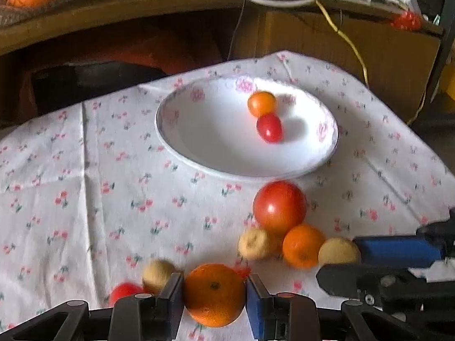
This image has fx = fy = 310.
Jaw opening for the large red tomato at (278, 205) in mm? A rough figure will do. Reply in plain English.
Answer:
41 mm wide.
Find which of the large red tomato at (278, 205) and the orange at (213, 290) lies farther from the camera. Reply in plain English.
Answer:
The large red tomato is farther.
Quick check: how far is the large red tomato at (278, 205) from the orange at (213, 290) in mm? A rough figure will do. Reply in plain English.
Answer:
Around 103 mm.
